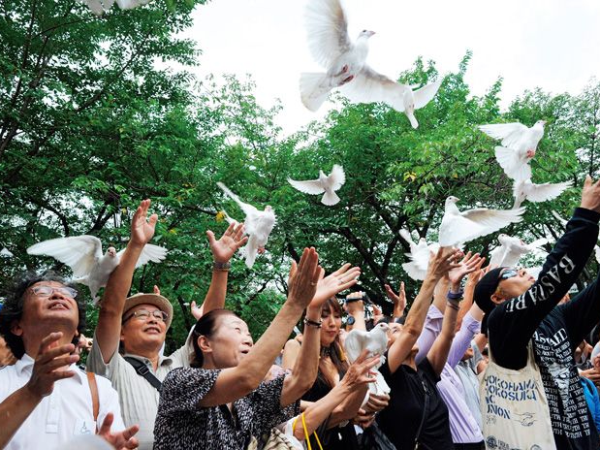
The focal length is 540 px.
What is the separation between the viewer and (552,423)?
2.45m

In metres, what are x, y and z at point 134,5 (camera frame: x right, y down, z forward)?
(-0.66, -0.87, 2.13)

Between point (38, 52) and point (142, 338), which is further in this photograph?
point (38, 52)

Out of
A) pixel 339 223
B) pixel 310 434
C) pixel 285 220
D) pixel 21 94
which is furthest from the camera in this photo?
pixel 339 223

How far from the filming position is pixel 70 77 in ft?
31.0

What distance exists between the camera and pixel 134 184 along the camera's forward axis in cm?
890

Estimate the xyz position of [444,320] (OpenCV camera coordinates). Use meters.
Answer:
(0.94, 0.62, 3.48)

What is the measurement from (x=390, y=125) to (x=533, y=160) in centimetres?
466

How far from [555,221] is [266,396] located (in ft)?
39.2

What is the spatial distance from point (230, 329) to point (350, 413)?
2.96 feet

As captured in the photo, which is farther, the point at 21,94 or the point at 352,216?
the point at 352,216

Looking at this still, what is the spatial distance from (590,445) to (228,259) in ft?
7.12

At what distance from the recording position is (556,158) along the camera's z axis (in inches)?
315

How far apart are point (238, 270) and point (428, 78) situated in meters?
7.98

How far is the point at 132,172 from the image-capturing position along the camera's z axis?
9185 mm

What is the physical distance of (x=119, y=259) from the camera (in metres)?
2.89

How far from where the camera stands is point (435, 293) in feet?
12.8

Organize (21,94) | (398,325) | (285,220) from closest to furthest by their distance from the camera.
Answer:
(398,325) → (21,94) → (285,220)

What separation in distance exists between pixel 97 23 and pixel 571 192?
845cm

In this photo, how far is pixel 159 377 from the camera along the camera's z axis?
3.12 m

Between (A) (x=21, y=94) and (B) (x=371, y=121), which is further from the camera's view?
(B) (x=371, y=121)

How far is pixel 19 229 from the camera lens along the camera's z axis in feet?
27.1

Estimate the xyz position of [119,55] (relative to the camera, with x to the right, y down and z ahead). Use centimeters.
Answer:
(-330, -310, 982)
